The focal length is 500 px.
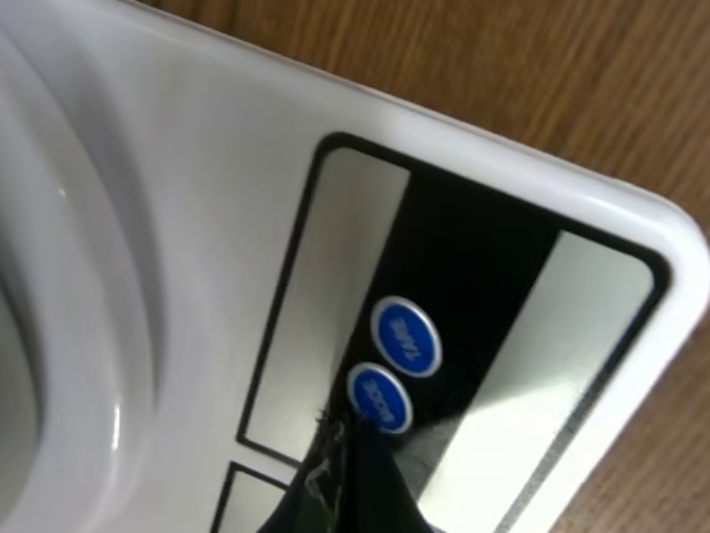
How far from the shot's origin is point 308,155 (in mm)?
80

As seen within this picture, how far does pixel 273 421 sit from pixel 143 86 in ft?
0.221

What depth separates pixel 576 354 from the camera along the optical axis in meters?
0.077

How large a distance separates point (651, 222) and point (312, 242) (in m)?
0.051

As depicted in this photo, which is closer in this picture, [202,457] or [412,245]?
[412,245]

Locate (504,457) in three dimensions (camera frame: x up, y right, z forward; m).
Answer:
(-0.034, 0.026, 0.087)

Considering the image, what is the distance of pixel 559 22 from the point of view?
0.079 meters

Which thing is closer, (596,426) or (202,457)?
(596,426)

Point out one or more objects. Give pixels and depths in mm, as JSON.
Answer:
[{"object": "scale", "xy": [513, 192], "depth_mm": 71}]

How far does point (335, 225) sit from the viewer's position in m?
0.082

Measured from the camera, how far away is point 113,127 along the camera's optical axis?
90 mm

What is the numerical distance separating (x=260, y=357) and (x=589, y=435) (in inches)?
2.34

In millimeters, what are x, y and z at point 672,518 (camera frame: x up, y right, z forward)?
(-49, 61, 94)

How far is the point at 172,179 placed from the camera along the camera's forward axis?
3.53 inches

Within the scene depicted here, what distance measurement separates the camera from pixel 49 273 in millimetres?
90

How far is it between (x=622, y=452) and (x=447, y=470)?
0.035 metres

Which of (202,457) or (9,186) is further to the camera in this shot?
(202,457)

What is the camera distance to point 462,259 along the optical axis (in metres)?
0.077
